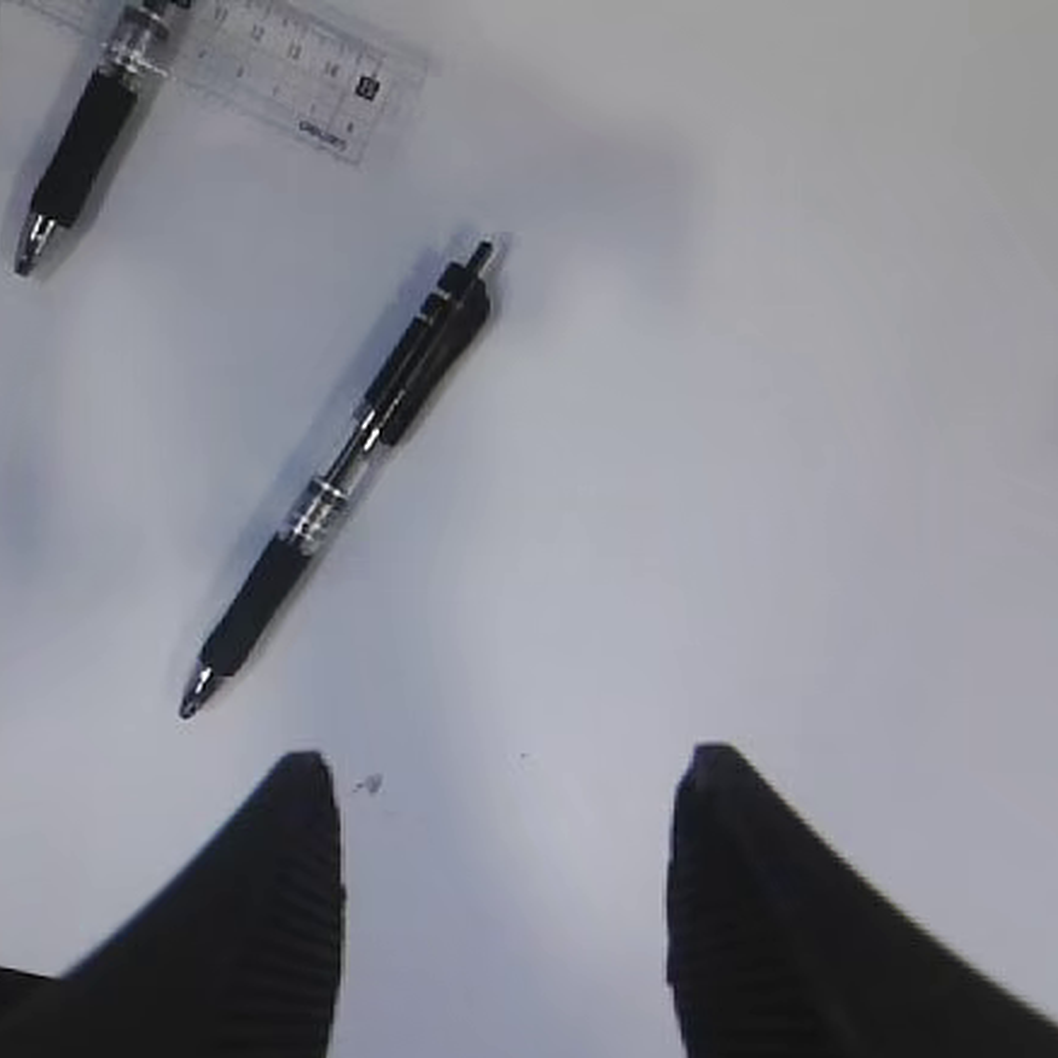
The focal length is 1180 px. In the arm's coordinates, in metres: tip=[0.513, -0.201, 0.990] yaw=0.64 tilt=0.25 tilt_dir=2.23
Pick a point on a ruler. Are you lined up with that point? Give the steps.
Ruler: at (254, 47)
Spot straight below the gripper: (486, 494)
Gap right in the image ≈ -0.059 m
Gap up in the image ≈ 0.112 m
Image right, in the arm's axes = (cos(yaw), sin(yaw)) = (cos(0.64), sin(0.64)) = (0.802, 0.597)
Image up, in the arm's axes = (-sin(yaw), cos(yaw)) = (-0.597, 0.802)
Move = gap right · image right + gap up · image up = -0.059 · (0.802, 0.597) + 0.112 · (-0.597, 0.802) = (-0.114, 0.055) m
New position = tip + move = (0.513, -0.201) + (-0.114, 0.055) = (0.399, -0.146) m
Length of the move = √((-0.114)² + 0.055²) = 0.127 m
Lined up (within 0.02 m)? 0.127 ≥ 0.02, so no
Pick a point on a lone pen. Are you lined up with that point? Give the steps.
Lone pen: at (344, 477)
Spot straight below the gripper: (486, 494)
Gap right in the image ≈ -0.037 m
Gap up in the image ≈ 0.005 m
Image right, in the arm's axes = (cos(yaw), sin(yaw)) = (cos(0.64), sin(0.64)) = (0.802, 0.597)
Image up, in the arm's axes = (-sin(yaw), cos(yaw)) = (-0.597, 0.802)
Move = gap right · image right + gap up · image up = -0.037 · (0.802, 0.597) + 0.005 · (-0.597, 0.802) = (-0.033, -0.018) m
New position = tip + move = (0.513, -0.201) + (-0.033, -0.018) = (0.480, -0.219) m
Length of the move = √((-0.033)² + (-0.018)²) = 0.038 m
Lined up (within 0.02 m)? 0.038 ≥ 0.02, so no
